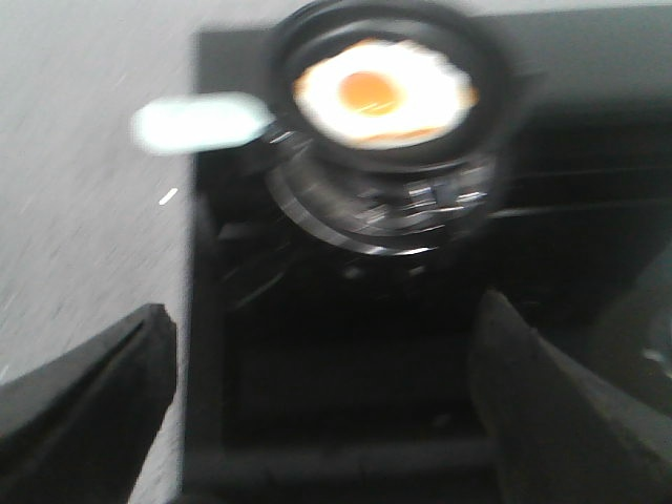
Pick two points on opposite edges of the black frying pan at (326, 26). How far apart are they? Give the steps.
Physical size ≈ 16.0 cm
Edges: (270, 86), (526, 86)
Size in pixels = 526 − 270 = 256 px
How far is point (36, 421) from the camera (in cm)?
6.6
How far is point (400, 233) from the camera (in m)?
0.350
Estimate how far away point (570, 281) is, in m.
0.345
